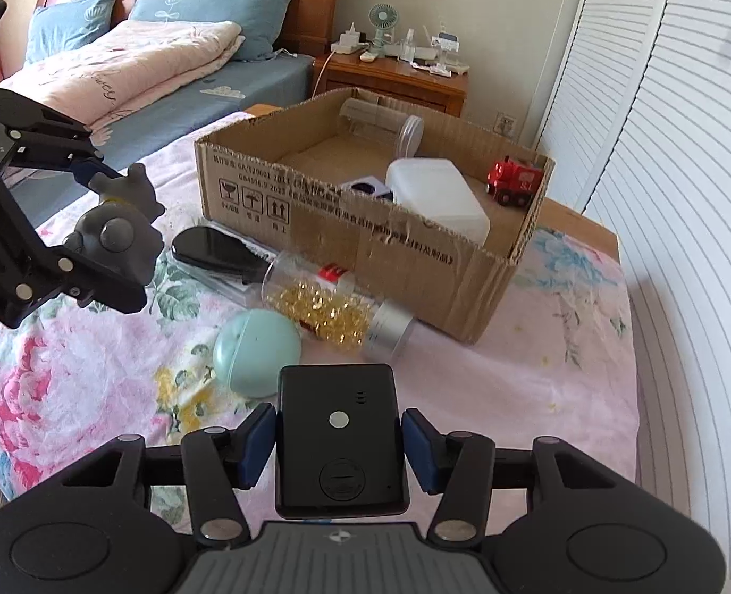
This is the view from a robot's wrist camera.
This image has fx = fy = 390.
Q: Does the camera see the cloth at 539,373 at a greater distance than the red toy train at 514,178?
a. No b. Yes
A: a
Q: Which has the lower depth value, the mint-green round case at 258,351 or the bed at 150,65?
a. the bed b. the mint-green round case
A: b
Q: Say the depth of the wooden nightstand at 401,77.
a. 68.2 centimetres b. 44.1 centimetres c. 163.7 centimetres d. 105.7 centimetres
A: d
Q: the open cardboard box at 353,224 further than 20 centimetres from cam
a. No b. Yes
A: b
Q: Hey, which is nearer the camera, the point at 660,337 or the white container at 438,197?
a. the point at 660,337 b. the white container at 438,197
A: b
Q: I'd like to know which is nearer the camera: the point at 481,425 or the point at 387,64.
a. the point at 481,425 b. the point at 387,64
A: a
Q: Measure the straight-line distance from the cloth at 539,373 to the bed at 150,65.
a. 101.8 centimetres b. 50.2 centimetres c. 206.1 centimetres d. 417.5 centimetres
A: a
